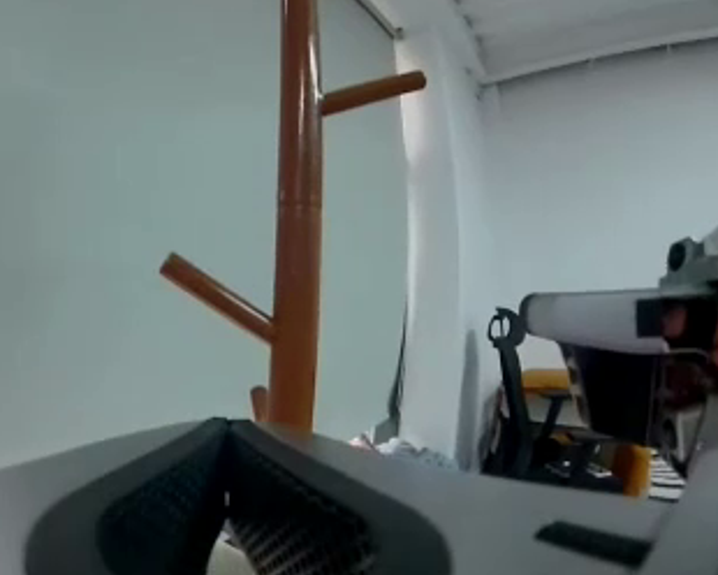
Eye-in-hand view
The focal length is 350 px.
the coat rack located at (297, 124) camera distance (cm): 24.1
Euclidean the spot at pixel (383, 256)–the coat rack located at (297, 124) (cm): 125.7
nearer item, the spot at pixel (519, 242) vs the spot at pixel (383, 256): spot at pixel (383, 256)
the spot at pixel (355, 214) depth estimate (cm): 129.7
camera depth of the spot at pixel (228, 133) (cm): 75.8
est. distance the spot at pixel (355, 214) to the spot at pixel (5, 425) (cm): 119.8
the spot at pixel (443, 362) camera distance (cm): 162.3
